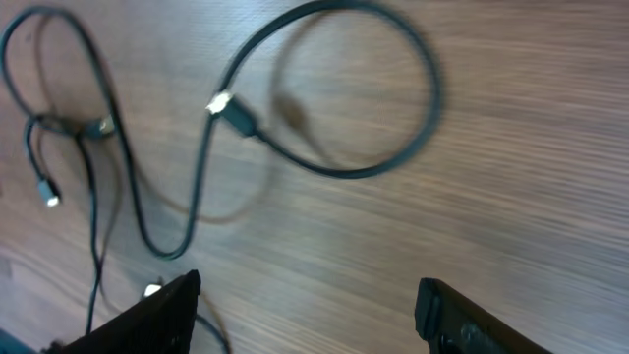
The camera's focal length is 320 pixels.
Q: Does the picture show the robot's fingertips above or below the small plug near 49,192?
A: Below.
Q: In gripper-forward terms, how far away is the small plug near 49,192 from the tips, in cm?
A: Roughly 22.2cm.
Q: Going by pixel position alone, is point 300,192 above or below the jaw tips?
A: Above.
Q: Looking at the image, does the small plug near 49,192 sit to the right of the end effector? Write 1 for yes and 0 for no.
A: 0
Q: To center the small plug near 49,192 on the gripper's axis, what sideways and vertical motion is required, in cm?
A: Left: 27.8cm, down: 8.2cm.
